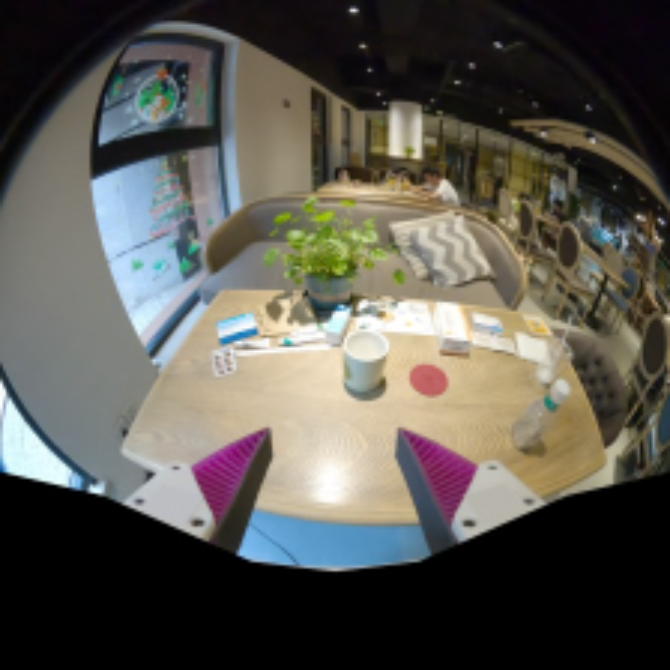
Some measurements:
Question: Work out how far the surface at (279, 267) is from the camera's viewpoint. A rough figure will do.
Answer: 1.3 meters

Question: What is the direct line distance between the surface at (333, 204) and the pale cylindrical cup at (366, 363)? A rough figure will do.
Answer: 1.4 meters

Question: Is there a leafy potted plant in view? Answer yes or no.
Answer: Yes

